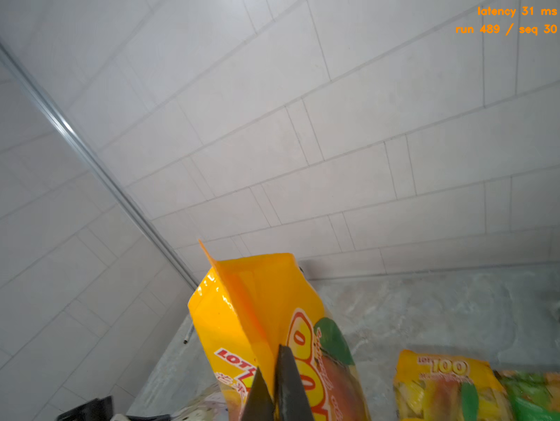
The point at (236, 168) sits 608 mm from the camera.
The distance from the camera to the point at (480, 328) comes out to 432 mm.
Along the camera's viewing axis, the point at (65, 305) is 630 mm out.
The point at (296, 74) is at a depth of 450 mm.
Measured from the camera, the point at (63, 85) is 636 mm away.
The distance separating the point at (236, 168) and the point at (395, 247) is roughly 441 mm.
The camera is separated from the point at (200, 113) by 555 mm.
